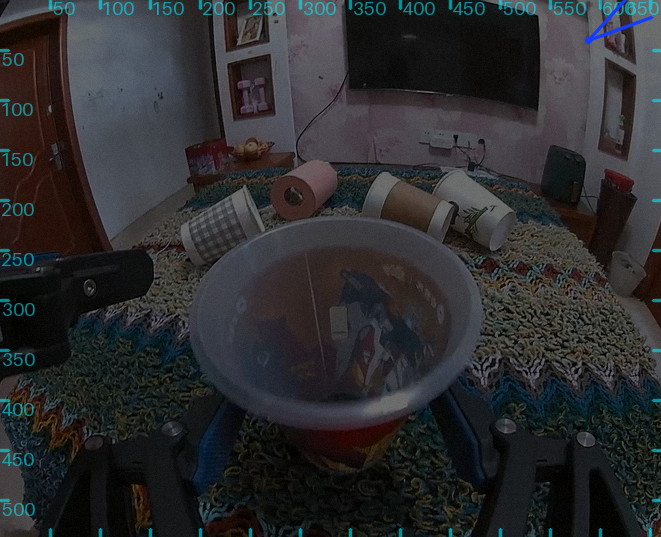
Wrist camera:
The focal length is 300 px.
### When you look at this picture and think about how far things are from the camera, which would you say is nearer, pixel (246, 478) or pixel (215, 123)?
pixel (246, 478)

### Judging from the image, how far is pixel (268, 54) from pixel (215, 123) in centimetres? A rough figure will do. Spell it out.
one hundred eighty-nine centimetres

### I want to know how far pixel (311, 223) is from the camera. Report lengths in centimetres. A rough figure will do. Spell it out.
thirteen centimetres

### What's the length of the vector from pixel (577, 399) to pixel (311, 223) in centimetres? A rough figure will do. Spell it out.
twenty-one centimetres

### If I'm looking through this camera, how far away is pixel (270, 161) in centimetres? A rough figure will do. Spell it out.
one hundred forty-seven centimetres

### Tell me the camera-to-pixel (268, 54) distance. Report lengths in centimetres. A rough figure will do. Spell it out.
one hundred thirty-three centimetres

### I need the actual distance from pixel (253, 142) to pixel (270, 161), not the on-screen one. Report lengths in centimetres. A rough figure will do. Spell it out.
fifteen centimetres

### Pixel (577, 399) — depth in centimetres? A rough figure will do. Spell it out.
fourteen centimetres

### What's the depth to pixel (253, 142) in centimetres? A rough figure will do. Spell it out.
one hundred forty-seven centimetres

